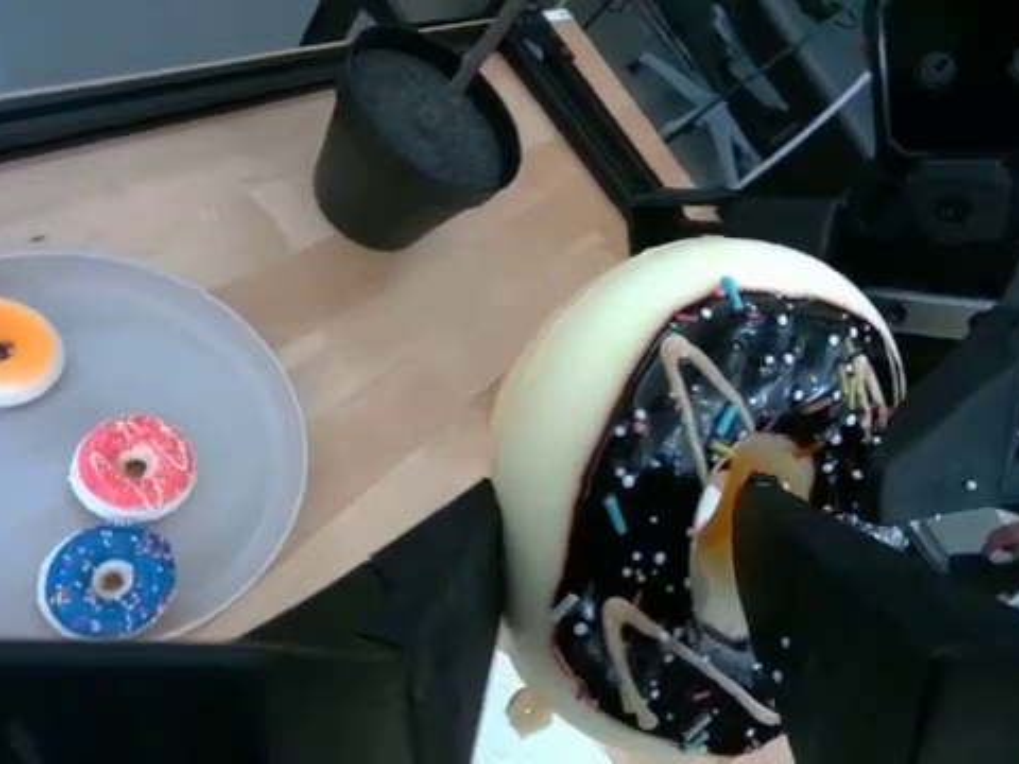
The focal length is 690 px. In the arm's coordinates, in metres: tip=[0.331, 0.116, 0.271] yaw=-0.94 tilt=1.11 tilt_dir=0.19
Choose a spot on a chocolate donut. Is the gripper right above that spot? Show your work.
Chocolate donut: pixel (710, 489)
Spot straight below the gripper: (144, 718)
Gap right in the image: about 0.004 m
Gap up in the image: about -0.002 m
Image right, in the arm's axes = (cos(yaw), sin(yaw)) = (cos(-0.94), sin(-0.94)) = (0.590, -0.808)
Image up, in the arm's axes = (-sin(yaw), cos(yaw)) = (0.808, 0.590)
Move = gap right * image right + gap up * image up = 0.004 * (0.590, -0.808) + (-0.002) * (0.808, 0.590) = (0.001, -0.004) m
Target = tip + move = (0.331, 0.116) + (0.001, -0.004) = (0.332, 0.112) m
Length of the move = sqrt(0.001^2 + (-0.004)^2) = 0.004 m
Lined up (within 0.02 m)? 0.004 < 0.02, so yes
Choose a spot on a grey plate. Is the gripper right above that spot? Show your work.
Grey plate: pixel (262, 459)
Spot straight below the gripper: (144, 718)
Gap right in the image: about 0.018 m
Gap up in the image: about 0.123 m
Image right, in the arm's axes = (cos(yaw), sin(yaw)) = (cos(-0.94), sin(-0.94)) = (0.590, -0.808)
Image up, in the arm's axes = (-sin(yaw), cos(yaw)) = (0.808, 0.590)
Move = gap right * image right + gap up * image up = 0.018 * (0.590, -0.808) + 0.123 * (0.808, 0.590) = (0.110, 0.058) m
Target = tip + move = (0.331, 0.116) + (0.110, 0.058) = (0.441, 0.174) m
Length of the move = sqrt(0.110^2 + 0.058^2) = 0.124 m
Lined up (within 0.02 m)? 0.124 >= 0.02, so no
